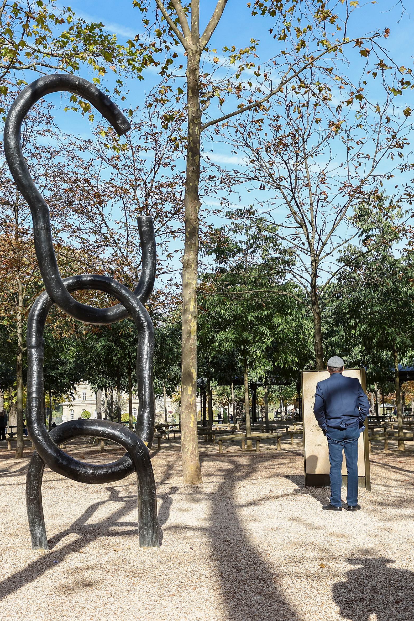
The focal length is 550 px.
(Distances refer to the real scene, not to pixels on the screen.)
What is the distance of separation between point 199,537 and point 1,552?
6.59 ft

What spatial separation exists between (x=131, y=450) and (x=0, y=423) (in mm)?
23662

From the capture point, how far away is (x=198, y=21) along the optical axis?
33.4ft

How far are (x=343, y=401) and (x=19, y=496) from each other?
227 inches

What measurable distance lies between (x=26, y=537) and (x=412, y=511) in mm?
4639

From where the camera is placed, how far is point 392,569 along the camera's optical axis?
14.9 ft

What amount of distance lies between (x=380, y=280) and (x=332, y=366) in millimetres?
7210

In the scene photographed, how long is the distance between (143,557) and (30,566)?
3.33 feet

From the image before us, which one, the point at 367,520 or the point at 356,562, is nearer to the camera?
the point at 356,562

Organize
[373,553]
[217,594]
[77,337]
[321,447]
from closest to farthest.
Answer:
[217,594], [373,553], [321,447], [77,337]

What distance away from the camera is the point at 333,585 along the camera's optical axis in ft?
13.7

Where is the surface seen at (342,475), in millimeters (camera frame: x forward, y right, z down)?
(8296, 2038, 2493)

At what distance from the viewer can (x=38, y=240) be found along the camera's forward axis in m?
5.05

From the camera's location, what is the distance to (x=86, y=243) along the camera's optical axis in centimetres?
1456

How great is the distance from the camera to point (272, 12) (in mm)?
11987

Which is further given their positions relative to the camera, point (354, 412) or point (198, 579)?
point (354, 412)

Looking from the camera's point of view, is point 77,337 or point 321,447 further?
point 77,337

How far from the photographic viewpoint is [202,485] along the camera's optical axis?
31.4 feet

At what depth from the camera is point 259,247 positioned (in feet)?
55.1

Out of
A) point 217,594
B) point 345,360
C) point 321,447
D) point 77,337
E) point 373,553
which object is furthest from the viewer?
point 345,360

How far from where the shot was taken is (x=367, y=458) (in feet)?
26.6

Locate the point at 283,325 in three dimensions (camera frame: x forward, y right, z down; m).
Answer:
(19.56, 2.71, 0.54)

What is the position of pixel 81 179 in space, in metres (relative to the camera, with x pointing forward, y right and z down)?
(14.24, -3.26, -3.39)
